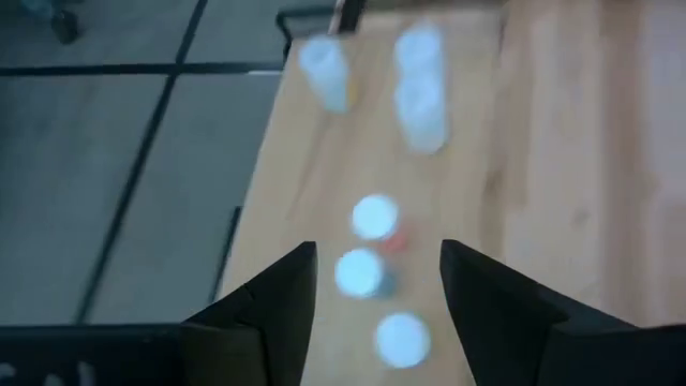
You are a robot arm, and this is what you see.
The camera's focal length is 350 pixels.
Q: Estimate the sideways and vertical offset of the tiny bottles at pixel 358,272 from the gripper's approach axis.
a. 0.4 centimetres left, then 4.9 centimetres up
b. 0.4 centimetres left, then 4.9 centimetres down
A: b
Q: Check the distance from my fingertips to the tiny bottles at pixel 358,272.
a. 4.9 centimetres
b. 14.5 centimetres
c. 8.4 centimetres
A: c
